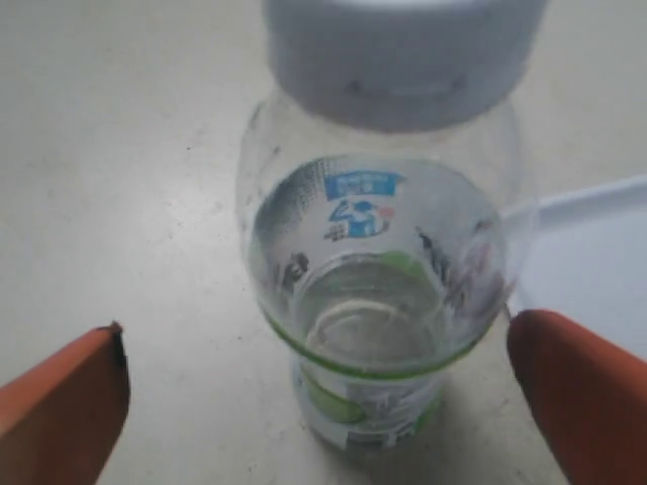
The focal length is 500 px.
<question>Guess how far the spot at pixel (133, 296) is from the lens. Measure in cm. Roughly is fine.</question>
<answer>28 cm</answer>
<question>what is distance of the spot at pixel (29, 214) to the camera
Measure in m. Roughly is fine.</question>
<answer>0.32 m</answer>
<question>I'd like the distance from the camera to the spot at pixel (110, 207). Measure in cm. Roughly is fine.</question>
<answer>31 cm</answer>
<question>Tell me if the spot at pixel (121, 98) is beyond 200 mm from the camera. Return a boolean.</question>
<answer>true</answer>
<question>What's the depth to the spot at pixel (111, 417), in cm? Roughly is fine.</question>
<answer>9 cm</answer>
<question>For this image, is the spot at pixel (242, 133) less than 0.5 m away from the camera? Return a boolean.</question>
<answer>true</answer>
